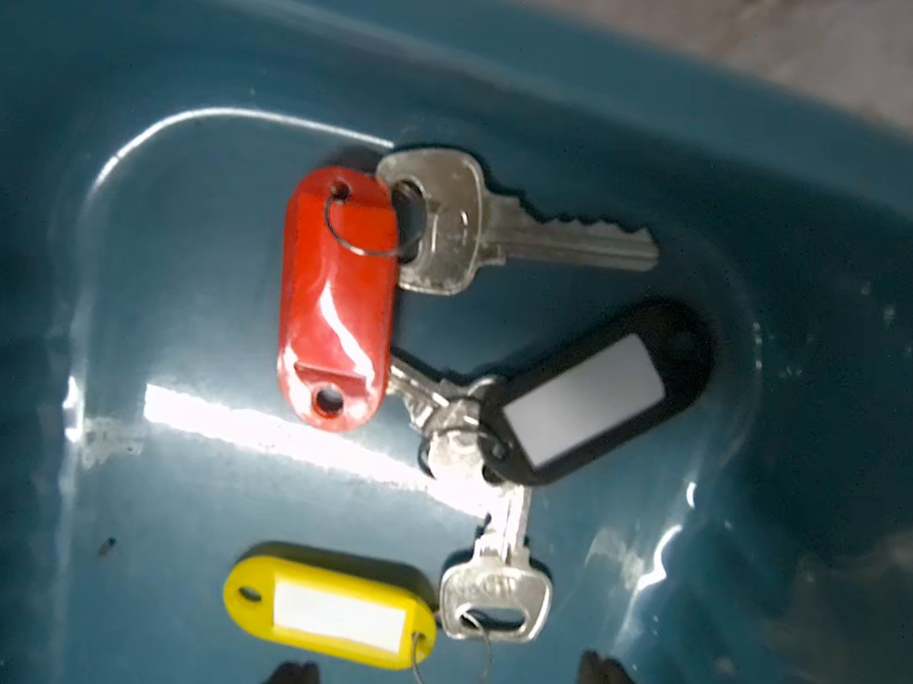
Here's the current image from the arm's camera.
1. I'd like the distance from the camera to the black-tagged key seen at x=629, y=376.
12.0 cm
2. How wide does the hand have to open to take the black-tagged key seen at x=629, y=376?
2.1 cm
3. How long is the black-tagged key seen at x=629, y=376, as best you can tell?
4.8 cm
